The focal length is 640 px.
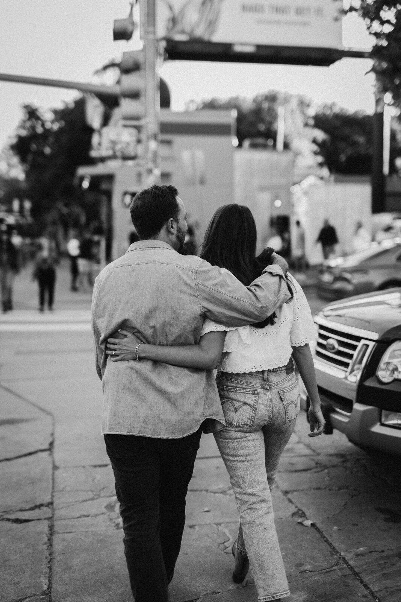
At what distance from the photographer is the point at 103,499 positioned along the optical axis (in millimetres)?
3953

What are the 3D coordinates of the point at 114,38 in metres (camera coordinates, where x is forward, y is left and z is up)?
(10.45, 1.41, 4.30)

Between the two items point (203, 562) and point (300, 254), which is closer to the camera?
point (203, 562)

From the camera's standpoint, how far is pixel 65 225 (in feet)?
177

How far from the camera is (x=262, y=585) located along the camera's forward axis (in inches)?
97.3

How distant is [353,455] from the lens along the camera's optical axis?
15.5 feet

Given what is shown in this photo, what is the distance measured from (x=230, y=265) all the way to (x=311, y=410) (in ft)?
2.65

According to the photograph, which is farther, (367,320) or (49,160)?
(49,160)

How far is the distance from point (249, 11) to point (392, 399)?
65.1 feet

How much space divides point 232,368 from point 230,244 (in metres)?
0.50

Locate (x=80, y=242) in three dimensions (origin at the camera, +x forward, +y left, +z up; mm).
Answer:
(20422, 3859, 1875)

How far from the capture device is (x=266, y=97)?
5353 centimetres

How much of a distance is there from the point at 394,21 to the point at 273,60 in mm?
16847

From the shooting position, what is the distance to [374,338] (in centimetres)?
369

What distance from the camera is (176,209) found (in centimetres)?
248

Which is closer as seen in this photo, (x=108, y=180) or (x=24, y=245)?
(x=108, y=180)

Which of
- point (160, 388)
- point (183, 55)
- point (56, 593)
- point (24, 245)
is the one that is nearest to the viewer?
point (160, 388)

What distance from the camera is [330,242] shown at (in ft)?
65.8

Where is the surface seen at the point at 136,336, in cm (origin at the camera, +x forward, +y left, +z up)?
(240, 24, -14)

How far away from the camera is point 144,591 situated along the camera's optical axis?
2432 mm

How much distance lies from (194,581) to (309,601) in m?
0.54

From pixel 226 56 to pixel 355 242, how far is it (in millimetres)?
7645

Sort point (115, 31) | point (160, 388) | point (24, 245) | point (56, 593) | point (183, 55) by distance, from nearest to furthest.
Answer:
point (160, 388) < point (56, 593) < point (115, 31) < point (183, 55) < point (24, 245)
